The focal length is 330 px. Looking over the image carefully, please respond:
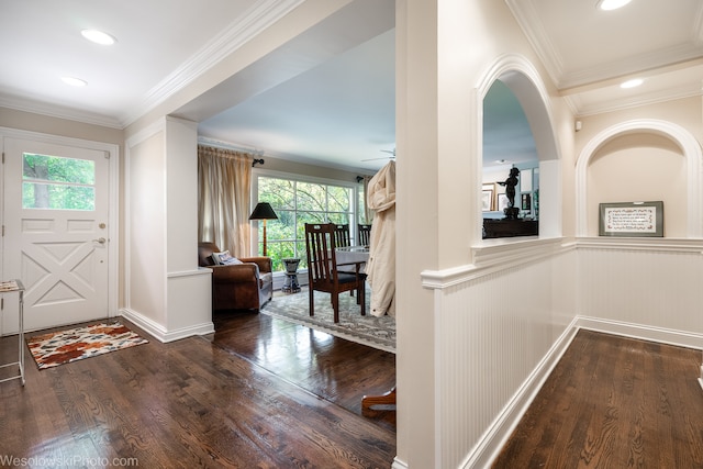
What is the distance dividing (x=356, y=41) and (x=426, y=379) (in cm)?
177

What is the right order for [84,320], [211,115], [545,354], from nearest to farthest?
[545,354]
[211,115]
[84,320]

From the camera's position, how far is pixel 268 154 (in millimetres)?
5676

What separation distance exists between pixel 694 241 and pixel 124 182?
5.87 m

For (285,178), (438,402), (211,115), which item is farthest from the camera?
(285,178)

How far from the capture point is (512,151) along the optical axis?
18.4ft

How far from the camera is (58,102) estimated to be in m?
3.37

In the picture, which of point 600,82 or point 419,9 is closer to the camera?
point 419,9

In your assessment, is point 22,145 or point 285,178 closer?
point 22,145

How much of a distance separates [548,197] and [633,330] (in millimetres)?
1708

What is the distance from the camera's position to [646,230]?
3.22 meters

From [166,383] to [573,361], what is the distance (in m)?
3.15

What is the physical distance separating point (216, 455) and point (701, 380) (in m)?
3.13

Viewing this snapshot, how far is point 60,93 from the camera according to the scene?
315cm

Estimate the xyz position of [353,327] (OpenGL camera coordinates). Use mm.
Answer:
(17, -986, -3447)

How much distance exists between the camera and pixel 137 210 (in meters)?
3.63

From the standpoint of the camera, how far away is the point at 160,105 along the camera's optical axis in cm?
319

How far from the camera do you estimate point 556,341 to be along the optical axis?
107 inches

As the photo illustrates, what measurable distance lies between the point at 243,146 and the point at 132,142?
5.80ft

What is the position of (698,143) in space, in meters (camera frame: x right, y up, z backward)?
(3.10, 0.81, -2.92)

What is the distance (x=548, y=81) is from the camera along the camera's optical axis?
2510 millimetres

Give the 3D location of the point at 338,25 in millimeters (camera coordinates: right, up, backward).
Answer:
(-66, 1086, -1699)

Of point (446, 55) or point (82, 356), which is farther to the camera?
point (82, 356)
